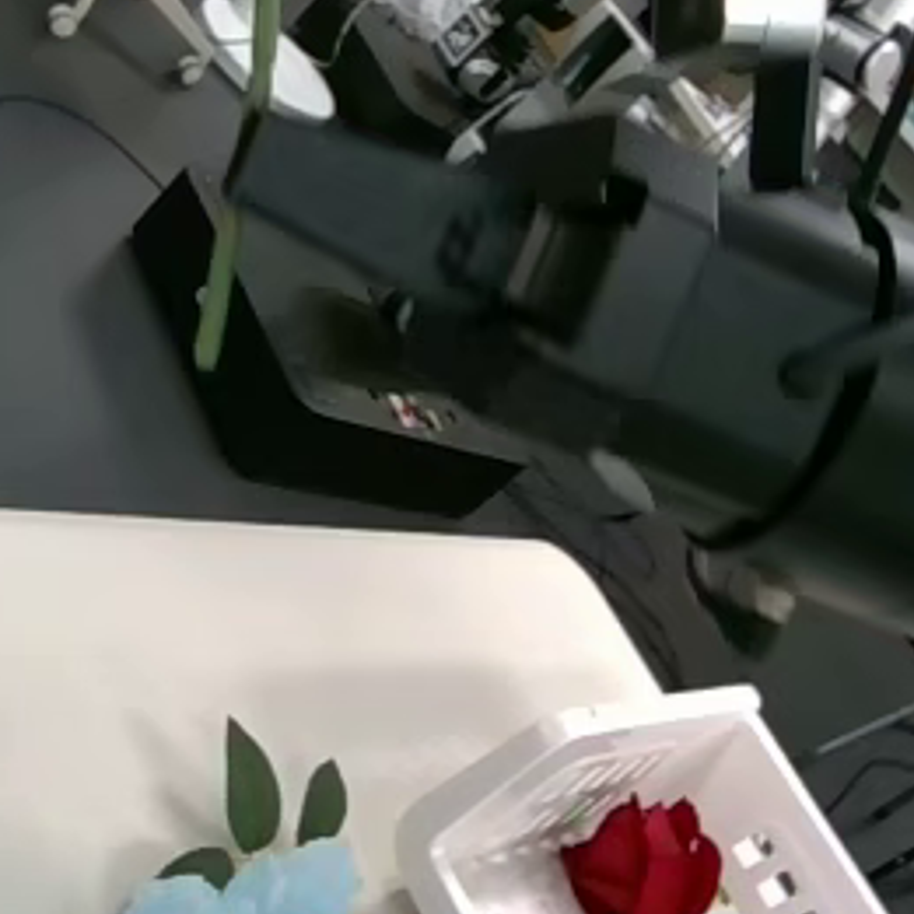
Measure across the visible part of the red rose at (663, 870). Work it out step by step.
Actual span ≈ 8.0 cm
Opposite edges: (586, 910), (717, 844)
Span in the image = √((717 − 586)² + (910 − 844)²) = 147 px
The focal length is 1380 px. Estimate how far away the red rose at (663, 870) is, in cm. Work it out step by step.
Depth = focal length × actual span ÷ span in the image = 1380 × 8.0 ÷ 147 = 75.1 cm
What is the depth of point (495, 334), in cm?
26.1
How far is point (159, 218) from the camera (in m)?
2.58
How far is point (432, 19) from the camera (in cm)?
451.8
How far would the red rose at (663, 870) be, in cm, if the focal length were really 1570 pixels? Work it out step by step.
Depth = focal length × actual span ÷ span in the image = 1570 × 8.0 ÷ 147 = 85.4 cm
